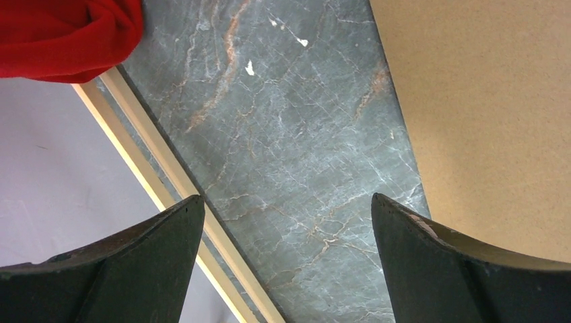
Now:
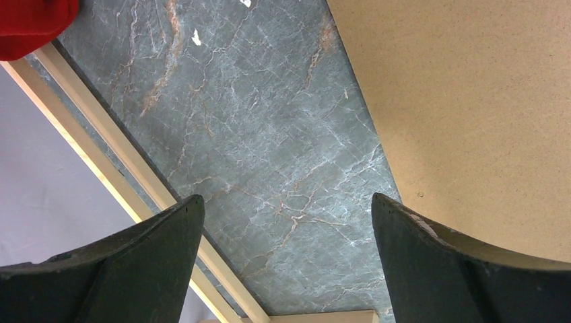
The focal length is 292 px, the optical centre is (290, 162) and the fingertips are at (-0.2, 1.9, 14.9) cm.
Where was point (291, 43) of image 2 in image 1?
[342, 82]
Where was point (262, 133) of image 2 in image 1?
[304, 161]
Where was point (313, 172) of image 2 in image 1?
[350, 201]
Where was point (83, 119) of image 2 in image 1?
[131, 128]
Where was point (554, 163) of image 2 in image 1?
out of view
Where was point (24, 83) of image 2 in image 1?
[85, 95]
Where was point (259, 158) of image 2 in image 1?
[298, 183]
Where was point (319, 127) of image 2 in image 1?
[361, 161]
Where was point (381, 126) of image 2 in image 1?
[424, 168]
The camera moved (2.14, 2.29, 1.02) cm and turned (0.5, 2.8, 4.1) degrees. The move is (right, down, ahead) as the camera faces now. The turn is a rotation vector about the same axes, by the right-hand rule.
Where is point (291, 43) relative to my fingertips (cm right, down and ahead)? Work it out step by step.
In image 1: (342, 82)
Lens distortion: small
With the camera's turn undone = (342, 82) rotated by (-0.5, -2.8, -4.1) degrees = (322, 82)
Shift in y = 82 - 43 = 39 px
Pixels from centre = 82 - 162 = -80 px
Depth = (focal length * move down - pixels from centre * move ahead) / shift = (292 * 2.29 - (-80) * 1.02) / 39 = (668.68 - (-81.6)) / 39 = 750.28 / 39 = 19.2 cm
Right of the camera = (x - centre x) * depth / focal length = (291 - 290) * 19.2 / 292 = 0.1 cm
Down from the camera = (y - centre y) * depth / focal length = (43 - 162) * 19.2 / 292 = -7.8 cm
From the fingertips = (right, down, depth) - fingertips = (0.1, -7.8, 19.2) - (-0.2, 1.9, 14.9) = (0.3, -9.7, 4.3) cm
If I closed now, would that point be between the fingertips? no
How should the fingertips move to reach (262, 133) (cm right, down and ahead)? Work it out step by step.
In image 1: (304, 161)
Lens distortion: small
With the camera's turn undone = (304, 161) rotated by (-0.5, -2.8, -4.1) degrees = (290, 163)
Shift in y = 163 - 133 = 30 px
Pixels from centre = 163 - 162 = 1 px
Depth = (focal length * move down - pixels from centre * move ahead) / shift = (292 * 2.29 - 1 * 1.02) / 30 = (668.68 - 1.02) / 30 = 667.66 / 30 = 22.3 cm
Right of the camera = (x - centre x) * depth / focal length = (262 - 290) * 22.3 / 292 = -2.1 cm
Down from the camera = (y - centre y) * depth / focal length = (133 - 162) * 22.3 / 292 = -2.2 cm
From the fingertips = (right, down, depth) - fingertips = (-2.1, -2.2, 22.3) - (-0.2, 1.9, 14.9) = (-1.9, -4.1, 7.4) cm
If I closed now, would that point be between the fingertips? no
